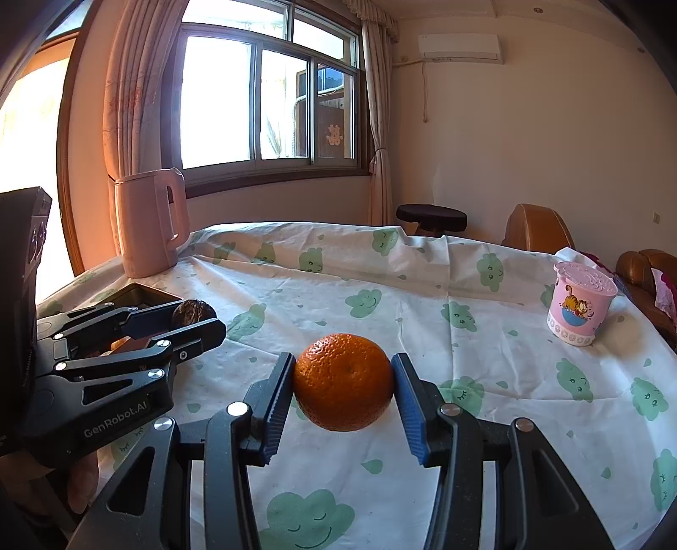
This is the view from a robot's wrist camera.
> So how far away from us is the large orange at (344, 380) in this picture, in centimeters?
9.9 cm.
> How far into the scene is the point at (142, 376), counting from the camera, in centimeters?
8.1 cm.
> Please report the distance between the lens and the point at (396, 170). I need it in centimeters.
237.5 cm.
> Which of the point at (366, 457) and the point at (432, 179) is at the front, depth-wise?
The point at (366, 457).
> Camera-to-point at (351, 180) range, in centimeters?
208.6 cm.
